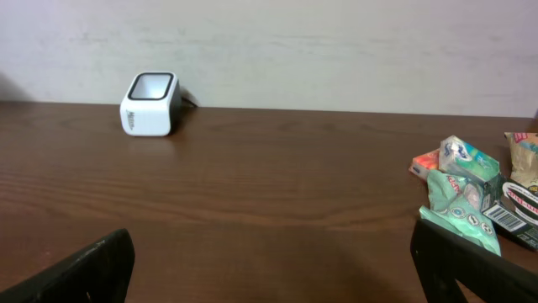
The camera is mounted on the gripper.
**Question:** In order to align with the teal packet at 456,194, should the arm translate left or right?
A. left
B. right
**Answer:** B

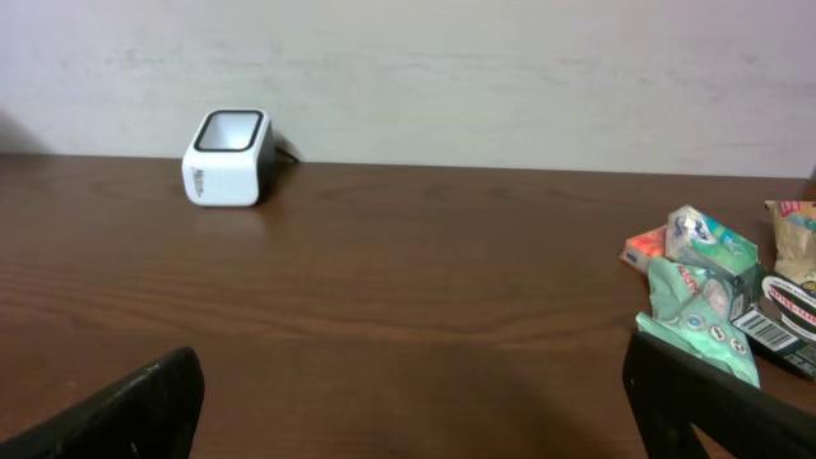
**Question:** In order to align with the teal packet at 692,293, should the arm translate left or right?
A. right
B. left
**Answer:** A

